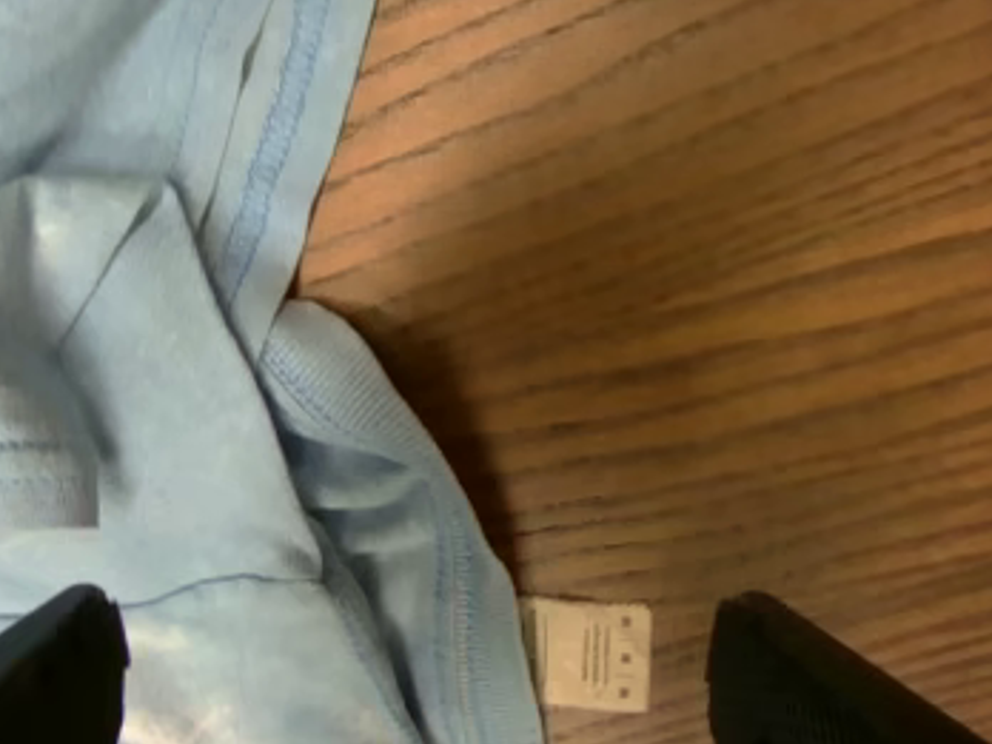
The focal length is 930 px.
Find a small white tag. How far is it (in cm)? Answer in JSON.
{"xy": [582, 637], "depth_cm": 20.4}
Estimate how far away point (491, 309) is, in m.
0.194
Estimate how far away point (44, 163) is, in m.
0.190
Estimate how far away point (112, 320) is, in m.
0.184
